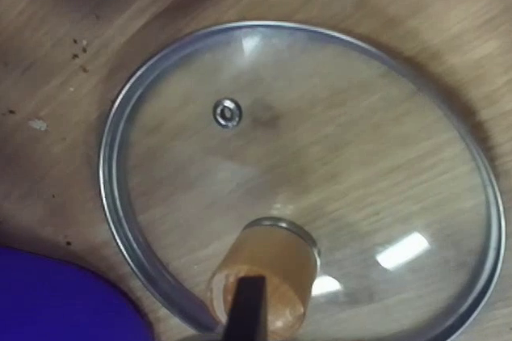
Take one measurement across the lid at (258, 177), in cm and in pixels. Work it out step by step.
Real size ≈ 16.8 cm
Opposite edges: (110, 113), (496, 280)
Size in the image = √((496 − 110)² + (280 − 113)²) = 421 px
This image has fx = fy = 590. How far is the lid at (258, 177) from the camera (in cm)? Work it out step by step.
Distance from the camera = focal length × real size ÷ size in the image = 590 × 16.8 ÷ 421 = 23.5 cm
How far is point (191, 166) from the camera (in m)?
0.249
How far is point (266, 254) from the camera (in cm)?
20.5
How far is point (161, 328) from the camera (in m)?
0.315
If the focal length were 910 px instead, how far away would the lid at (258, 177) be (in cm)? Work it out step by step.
Distance from the camera = focal length × real size ÷ size in the image = 910 × 16.8 ÷ 421 = 36.3 cm
